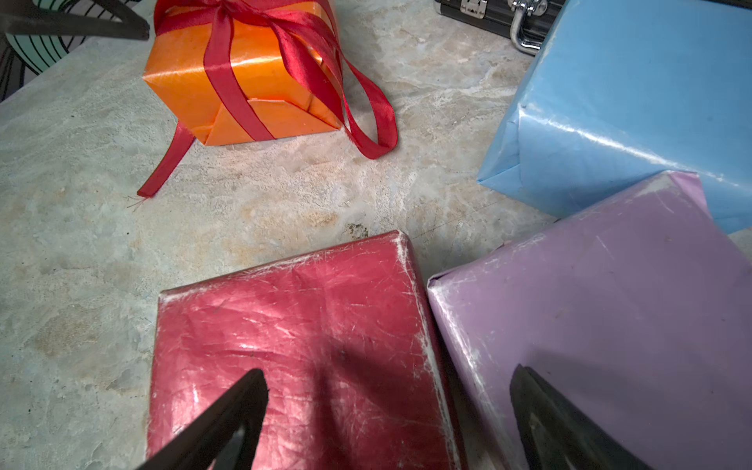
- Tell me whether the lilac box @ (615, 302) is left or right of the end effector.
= right
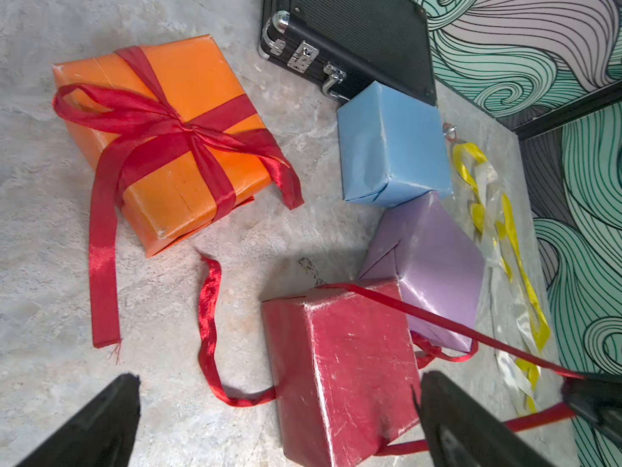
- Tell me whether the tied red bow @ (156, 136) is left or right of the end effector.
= left
